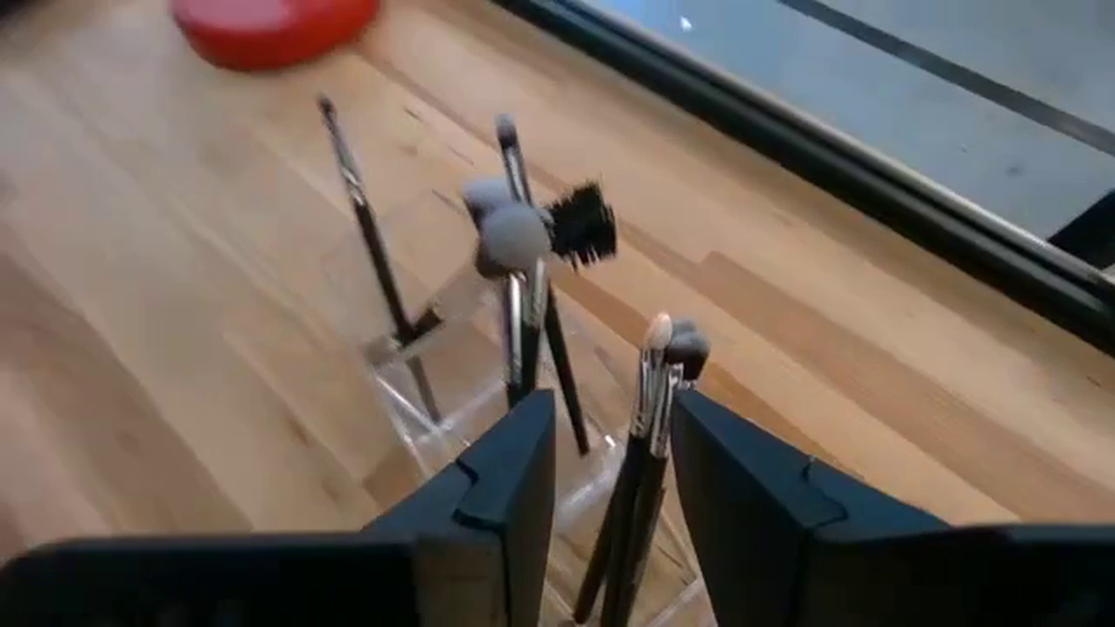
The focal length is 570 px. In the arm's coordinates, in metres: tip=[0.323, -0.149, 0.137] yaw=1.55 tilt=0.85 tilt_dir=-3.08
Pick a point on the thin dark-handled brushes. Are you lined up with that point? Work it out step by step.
Thin dark-handled brushes: at (520, 262)
Where the gripper would land if lowered vertically: (626, 482)
Error right in the image ≈ -0.027 m
Error up in the image ≈ 0.054 m
Image right, in the arm's axes = (cos(yaw), sin(yaw)) = (cos(1.55), sin(1.55)) = (0.021, 1.000)
Image up, in the arm's axes = (-sin(yaw), cos(yaw)) = (-1.000, 0.021)
Move = error right × image right + error up × image up = -0.027 × (0.021, 1.000) + 0.054 × (-1.000, 0.021) = (-0.055, -0.026) m
Goal = tip + move = (0.323, -0.149) + (-0.055, -0.026) = (0.268, -0.175) m
Length of the move = √((-0.055)² + (-0.026)²) = 0.061 m
Lined up (within 0.02 m)? 0.061 ≥ 0.02, so no
